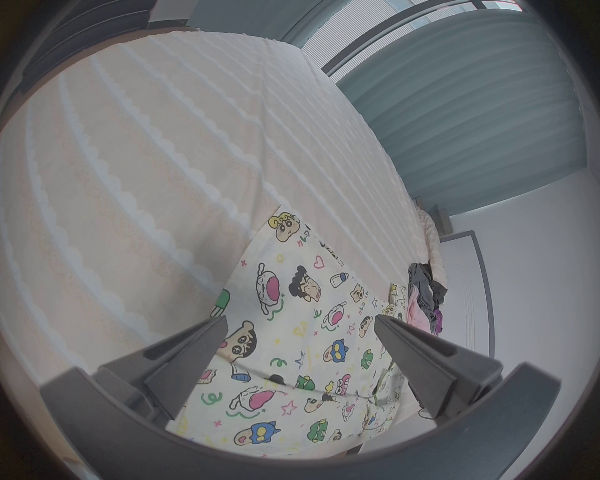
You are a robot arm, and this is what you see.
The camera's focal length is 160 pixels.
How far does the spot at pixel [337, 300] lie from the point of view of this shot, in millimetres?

Around 273 mm.

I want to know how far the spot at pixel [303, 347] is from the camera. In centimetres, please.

Close to 20.1 cm.

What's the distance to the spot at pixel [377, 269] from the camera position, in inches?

Looks like 16.0 in.

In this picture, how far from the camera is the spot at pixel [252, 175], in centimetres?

Approximately 22.0 cm.

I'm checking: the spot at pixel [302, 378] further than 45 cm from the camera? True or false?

False.

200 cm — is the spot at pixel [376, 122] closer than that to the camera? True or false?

True.

